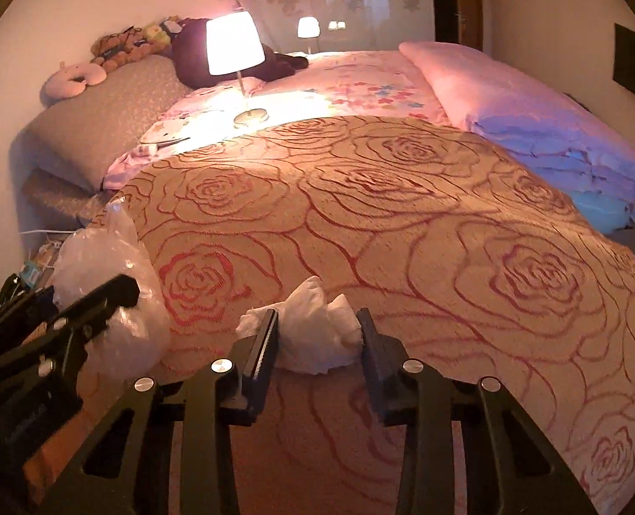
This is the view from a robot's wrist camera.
crumpled white tissue (x, y): (315, 336)
